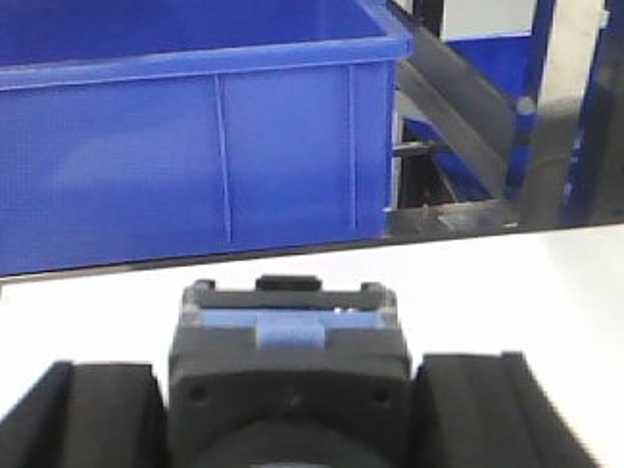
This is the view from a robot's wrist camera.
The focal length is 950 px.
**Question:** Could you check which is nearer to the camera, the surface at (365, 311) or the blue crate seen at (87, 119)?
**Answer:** The surface at (365, 311).

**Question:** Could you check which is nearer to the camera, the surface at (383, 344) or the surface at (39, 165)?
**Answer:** The surface at (383, 344).

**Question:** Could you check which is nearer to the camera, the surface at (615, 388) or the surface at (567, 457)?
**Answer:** The surface at (567, 457).

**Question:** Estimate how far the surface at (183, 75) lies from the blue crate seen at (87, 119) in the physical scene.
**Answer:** 3.1 inches.

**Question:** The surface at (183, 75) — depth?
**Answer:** 26.2 inches.

